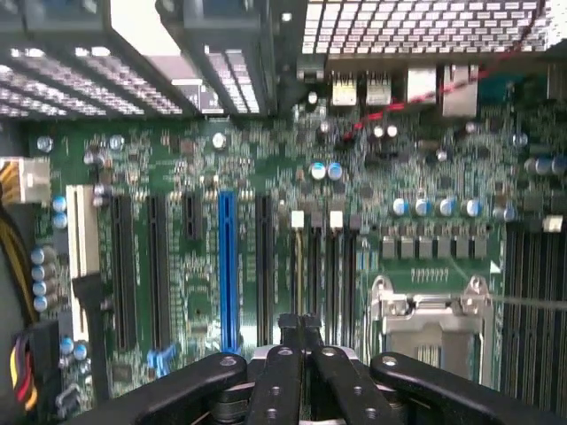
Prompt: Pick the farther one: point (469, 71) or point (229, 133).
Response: Point (229, 133) is further away.

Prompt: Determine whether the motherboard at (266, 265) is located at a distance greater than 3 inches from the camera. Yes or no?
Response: Yes

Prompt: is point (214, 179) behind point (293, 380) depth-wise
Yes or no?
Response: Yes

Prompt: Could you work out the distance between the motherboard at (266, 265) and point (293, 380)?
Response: It comes to 4.4 inches.

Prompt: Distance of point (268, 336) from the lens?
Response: That's 8.0 inches.

